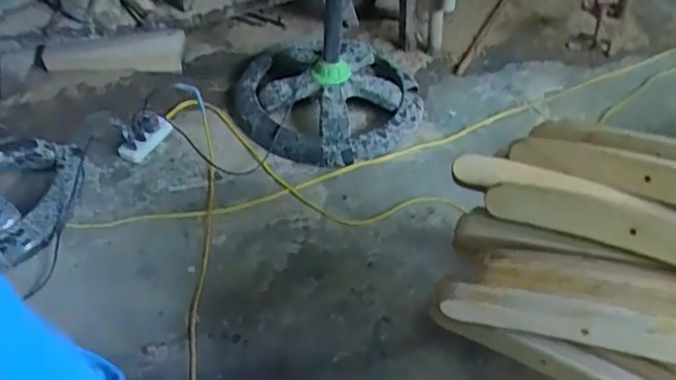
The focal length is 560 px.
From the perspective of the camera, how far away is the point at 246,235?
47.01 inches

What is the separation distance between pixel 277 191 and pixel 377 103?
0.419 m

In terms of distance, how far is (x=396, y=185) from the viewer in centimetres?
143.5

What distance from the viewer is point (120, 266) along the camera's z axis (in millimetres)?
1095

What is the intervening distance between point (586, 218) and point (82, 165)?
42.36 inches

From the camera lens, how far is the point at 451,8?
1.788 m

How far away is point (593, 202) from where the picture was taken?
1.889ft

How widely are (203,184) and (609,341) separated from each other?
3.139 ft

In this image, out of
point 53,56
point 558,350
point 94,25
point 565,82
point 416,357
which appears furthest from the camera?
point 565,82

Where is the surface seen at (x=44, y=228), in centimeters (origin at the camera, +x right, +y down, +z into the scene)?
(-59.0, 7.7, 112.2)

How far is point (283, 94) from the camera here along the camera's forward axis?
147.7 cm

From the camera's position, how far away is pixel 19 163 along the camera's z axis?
1.181 meters

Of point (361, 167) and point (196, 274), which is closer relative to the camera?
point (196, 274)

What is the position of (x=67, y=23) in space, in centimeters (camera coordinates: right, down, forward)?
(-58.4, -36.0, 120.5)

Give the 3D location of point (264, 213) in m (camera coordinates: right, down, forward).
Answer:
(-0.163, 0.052, 1.235)

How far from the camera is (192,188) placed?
1.289 m

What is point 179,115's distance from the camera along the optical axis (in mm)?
1524

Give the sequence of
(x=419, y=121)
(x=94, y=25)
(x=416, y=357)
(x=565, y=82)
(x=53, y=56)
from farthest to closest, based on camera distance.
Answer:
(x=565, y=82) → (x=419, y=121) → (x=53, y=56) → (x=94, y=25) → (x=416, y=357)

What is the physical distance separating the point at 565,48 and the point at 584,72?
5.16 inches

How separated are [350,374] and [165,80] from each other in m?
0.820

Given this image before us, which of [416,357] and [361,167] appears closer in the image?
[416,357]

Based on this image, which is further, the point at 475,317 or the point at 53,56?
the point at 53,56

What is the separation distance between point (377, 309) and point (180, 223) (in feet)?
1.476
